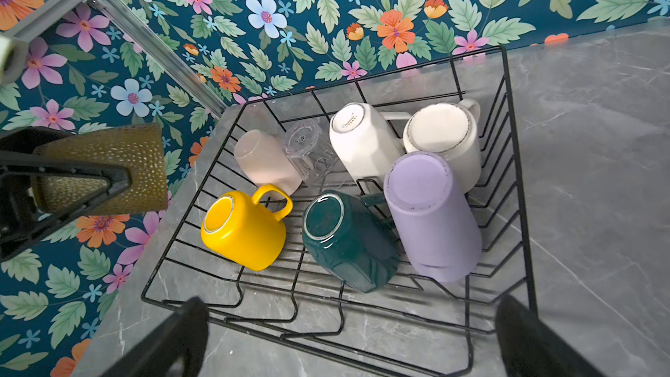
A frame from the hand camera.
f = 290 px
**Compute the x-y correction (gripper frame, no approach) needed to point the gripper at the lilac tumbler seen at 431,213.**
right 7.0 cm, down 6.1 cm

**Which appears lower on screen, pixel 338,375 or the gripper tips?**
pixel 338,375

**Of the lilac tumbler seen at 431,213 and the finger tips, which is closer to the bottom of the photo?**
the finger tips

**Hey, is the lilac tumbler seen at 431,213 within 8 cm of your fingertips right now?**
no

